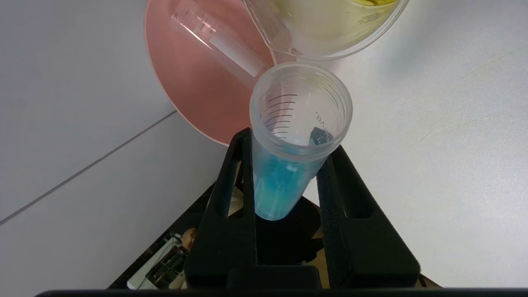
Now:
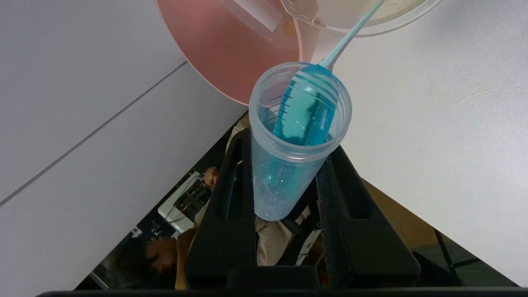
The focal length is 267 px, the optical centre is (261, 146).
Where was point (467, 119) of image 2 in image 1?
[436, 153]
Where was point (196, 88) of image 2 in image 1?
[179, 140]
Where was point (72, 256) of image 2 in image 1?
out of view
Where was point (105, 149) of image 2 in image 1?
[78, 197]
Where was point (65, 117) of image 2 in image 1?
[41, 159]
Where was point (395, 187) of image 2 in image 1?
hidden
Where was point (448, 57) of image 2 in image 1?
[410, 96]
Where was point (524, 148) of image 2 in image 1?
[490, 179]
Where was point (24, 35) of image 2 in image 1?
[16, 74]
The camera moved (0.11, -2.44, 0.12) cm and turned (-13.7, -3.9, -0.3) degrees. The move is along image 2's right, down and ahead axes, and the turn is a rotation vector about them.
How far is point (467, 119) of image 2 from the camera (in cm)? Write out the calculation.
Same point in image 1: (436, 153)
Lens distortion: small
Corrected for the turn = (436, 153) rotated by (13.7, 3.9, 0.3) degrees = (468, 88)
Parallax in y = 88 - 119 = -31 px
Pixels from centre = 88 - 146 = -58 px
Depth = (focal length * move down - pixels from centre * move ahead) / parallax = (267 * (-2.44) - (-58) * 0.12) / (-31) = (-651.48 - (-6.96)) / (-31) = -644.52 / (-31) = 20.8 cm
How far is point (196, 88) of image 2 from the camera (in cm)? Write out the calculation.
Same point in image 1: (179, 140)
Lens distortion: small
Corrected for the turn = (179, 140) rotated by (13.7, 3.9, 0.3) degrees = (196, 75)
Parallax in y = 75 - 88 = -13 px
Pixels from centre = 75 - 146 = -71 px
Depth = (focal length * move down - pixels from centre * move ahead) / parallax = (267 * (-2.44) - (-71) * 0.12) / (-13) = (-651.48 - (-8.52)) / (-13) = -642.96 / (-13) = 49.5 cm
